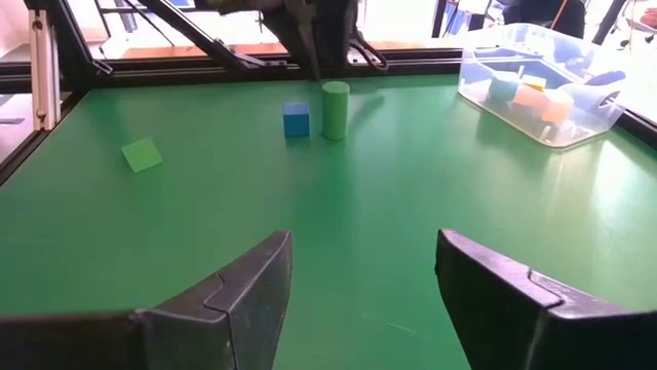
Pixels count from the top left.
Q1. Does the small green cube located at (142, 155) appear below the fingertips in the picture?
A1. no

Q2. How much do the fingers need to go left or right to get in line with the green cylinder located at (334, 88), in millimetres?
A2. 12mm left

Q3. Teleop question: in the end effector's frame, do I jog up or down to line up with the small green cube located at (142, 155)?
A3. down

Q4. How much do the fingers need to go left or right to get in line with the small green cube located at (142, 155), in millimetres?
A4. 216mm left

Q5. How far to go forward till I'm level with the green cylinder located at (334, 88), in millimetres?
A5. 287mm

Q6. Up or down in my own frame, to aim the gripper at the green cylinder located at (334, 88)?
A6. up

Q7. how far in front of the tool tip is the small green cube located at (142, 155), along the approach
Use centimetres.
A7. 24cm

